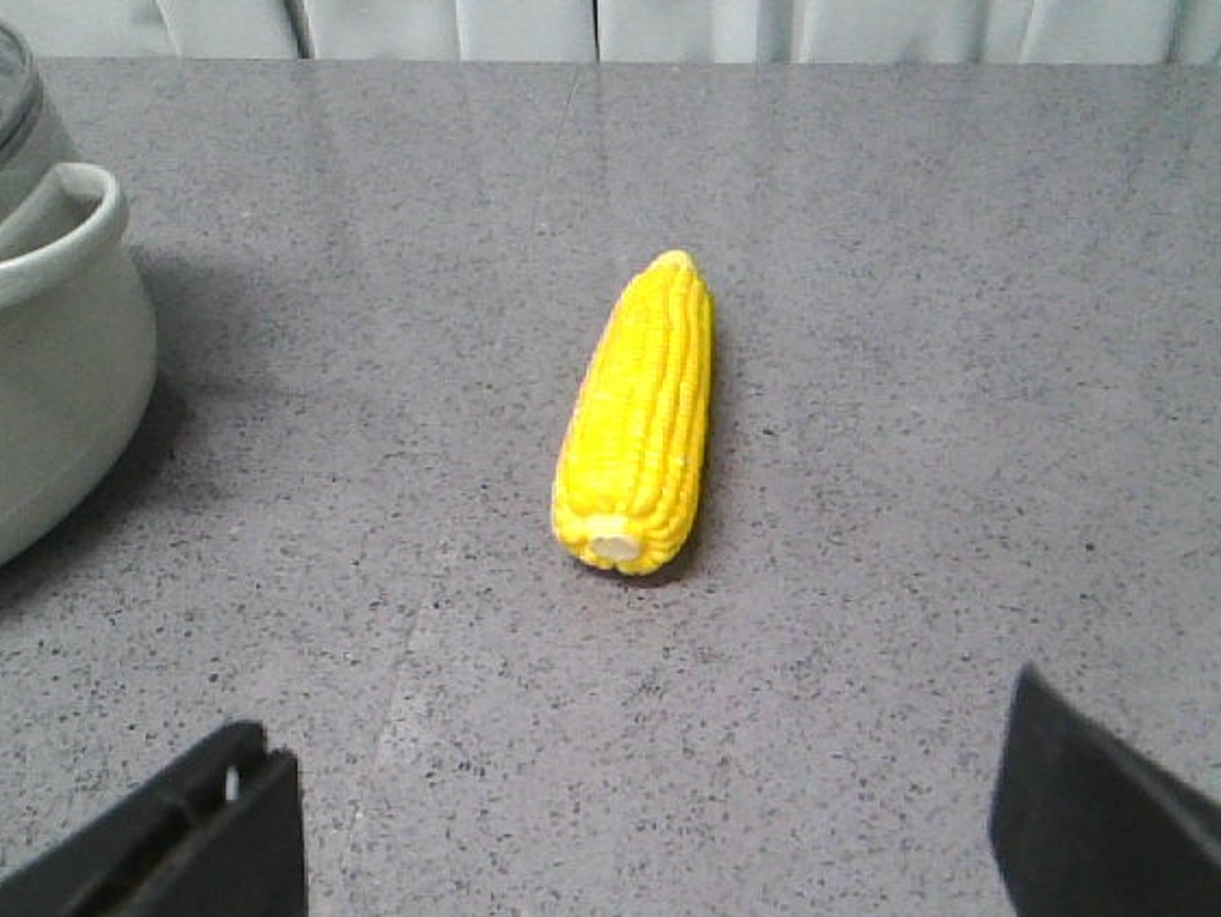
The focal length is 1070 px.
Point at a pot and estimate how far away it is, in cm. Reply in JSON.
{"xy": [42, 305], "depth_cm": 35.0}
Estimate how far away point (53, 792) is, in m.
0.330
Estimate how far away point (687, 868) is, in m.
0.305
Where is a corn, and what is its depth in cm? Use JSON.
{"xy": [624, 498], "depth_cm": 35.6}
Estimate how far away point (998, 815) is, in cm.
11.6
